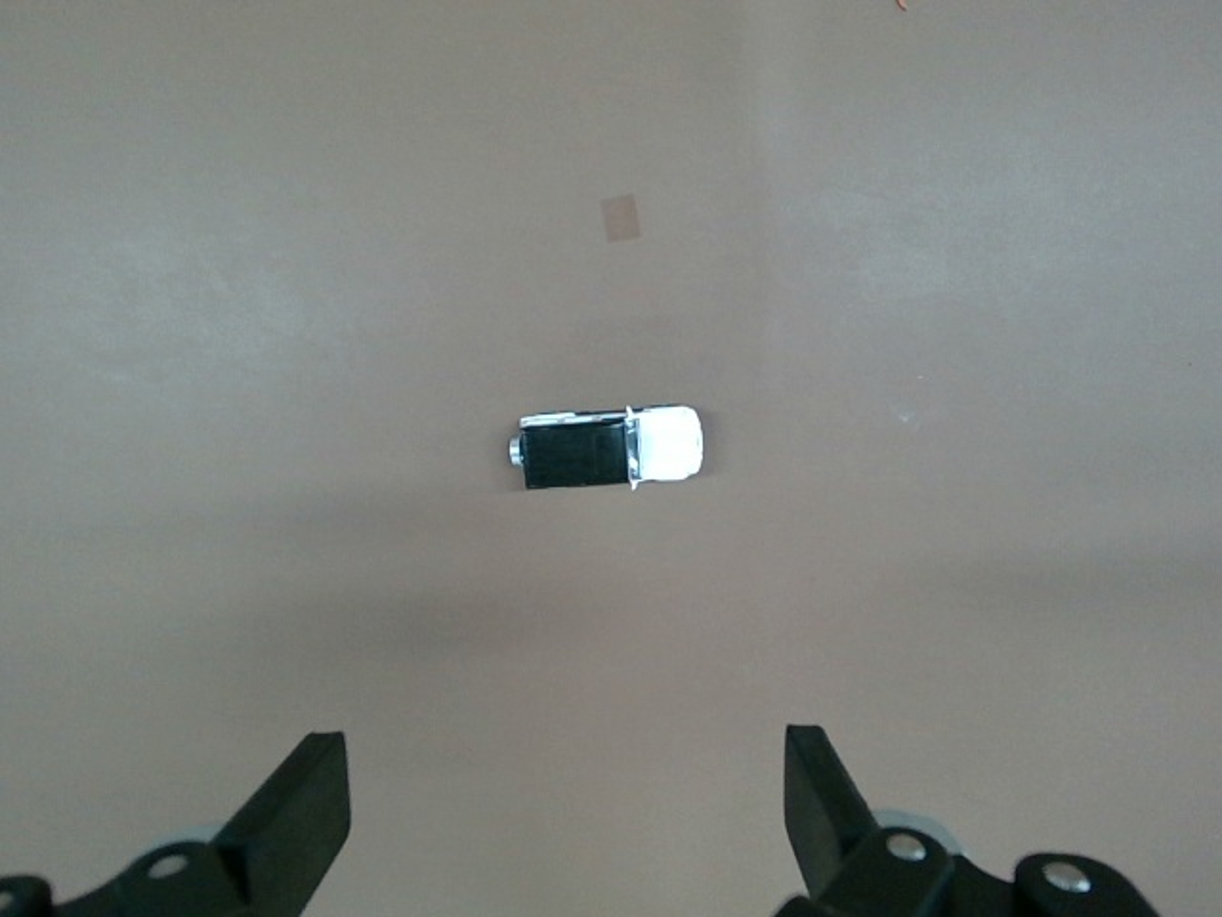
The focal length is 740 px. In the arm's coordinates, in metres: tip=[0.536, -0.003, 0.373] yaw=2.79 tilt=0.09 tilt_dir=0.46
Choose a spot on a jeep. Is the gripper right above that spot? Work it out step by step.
Jeep: at (611, 451)
Going straight down, the gripper lands at: (633, 479)
Offset right in the image ≈ -0.015 m
Offset up in the image ≈ 0.020 m
Image right, in the arm's axes = (cos(yaw), sin(yaw)) = (cos(2.79), sin(2.79)) = (-0.939, 0.344)
Image up, in the arm's axes = (-sin(yaw), cos(yaw)) = (-0.344, -0.939)
Move = offset right · image right + offset up · image up = -0.015 · (-0.939, 0.344) + 0.020 · (-0.344, -0.939) = (0.007, -0.024) m
Goal = tip + move = (0.536, -0.003) + (0.007, -0.024) = (0.543, -0.027) m
Distance to move = √(0.007² + (-0.024)²) = 0.025 m
Lined up (within 0.02 m)? 0.025 ≥ 0.02, so no
